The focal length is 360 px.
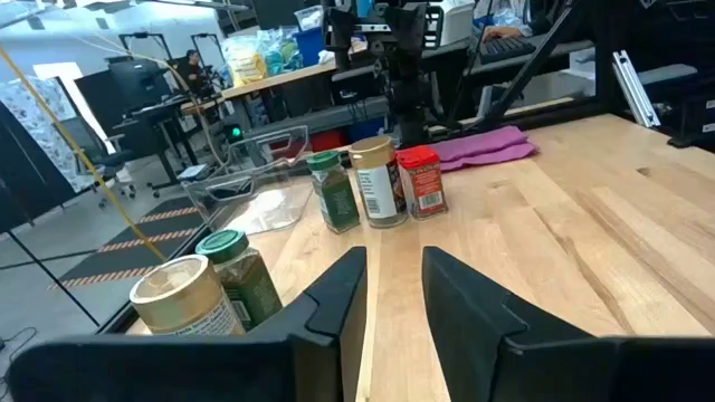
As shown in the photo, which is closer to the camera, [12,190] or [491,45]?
[491,45]

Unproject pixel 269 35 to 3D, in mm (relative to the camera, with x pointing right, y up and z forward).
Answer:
(-614, 1148, 2435)

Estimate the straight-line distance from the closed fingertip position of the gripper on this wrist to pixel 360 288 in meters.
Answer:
0.031

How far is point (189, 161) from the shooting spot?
4909mm

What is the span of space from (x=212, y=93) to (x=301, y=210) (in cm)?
500.3

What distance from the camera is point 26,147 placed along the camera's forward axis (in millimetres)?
4928

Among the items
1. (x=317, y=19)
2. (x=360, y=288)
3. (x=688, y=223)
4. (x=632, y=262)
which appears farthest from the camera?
(x=317, y=19)

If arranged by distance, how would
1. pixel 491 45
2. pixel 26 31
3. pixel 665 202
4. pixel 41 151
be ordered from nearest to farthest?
pixel 665 202 → pixel 491 45 → pixel 26 31 → pixel 41 151

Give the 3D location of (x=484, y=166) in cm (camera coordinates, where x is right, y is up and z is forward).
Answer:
(20.4, 6.2, 59.5)

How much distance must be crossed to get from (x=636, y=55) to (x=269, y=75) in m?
2.121

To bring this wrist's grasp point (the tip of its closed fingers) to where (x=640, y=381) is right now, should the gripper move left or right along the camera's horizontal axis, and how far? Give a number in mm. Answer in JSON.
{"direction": "right", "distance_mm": 18}

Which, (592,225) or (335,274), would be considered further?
(592,225)

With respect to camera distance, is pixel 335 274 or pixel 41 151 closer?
pixel 335 274

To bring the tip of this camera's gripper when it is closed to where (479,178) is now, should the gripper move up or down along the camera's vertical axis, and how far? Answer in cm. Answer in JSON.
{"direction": "up", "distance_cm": 6.0}

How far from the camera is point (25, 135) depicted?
4.965 metres

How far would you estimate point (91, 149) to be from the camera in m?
4.968

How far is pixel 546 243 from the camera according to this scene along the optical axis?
375 millimetres

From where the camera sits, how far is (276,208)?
62.6cm

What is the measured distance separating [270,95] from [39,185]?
444.3cm

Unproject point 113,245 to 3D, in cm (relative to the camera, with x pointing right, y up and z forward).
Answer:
(-232.1, -38.0, 336.5)

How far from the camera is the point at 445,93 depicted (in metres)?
1.206

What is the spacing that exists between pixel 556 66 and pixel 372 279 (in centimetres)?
103.3

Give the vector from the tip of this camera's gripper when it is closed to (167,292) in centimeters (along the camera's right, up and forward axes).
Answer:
(-15.3, -4.6, 15.6)

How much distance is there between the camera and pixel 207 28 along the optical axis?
5.052 m

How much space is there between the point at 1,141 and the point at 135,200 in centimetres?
194.3

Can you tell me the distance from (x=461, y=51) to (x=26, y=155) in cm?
615.9

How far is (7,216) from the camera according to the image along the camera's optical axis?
4.498 meters
